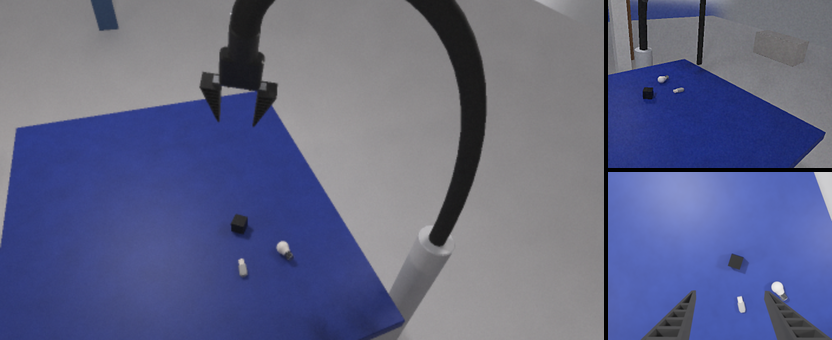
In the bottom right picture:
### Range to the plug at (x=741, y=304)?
I'd say 18.8 in.

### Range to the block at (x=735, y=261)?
I'd say 17.8 in.

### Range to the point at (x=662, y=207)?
I'd say 19.6 in.

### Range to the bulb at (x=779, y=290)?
I'd say 17.7 in.

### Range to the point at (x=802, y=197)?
I'd say 18.0 in.

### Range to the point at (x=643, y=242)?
I'd say 20.0 in.

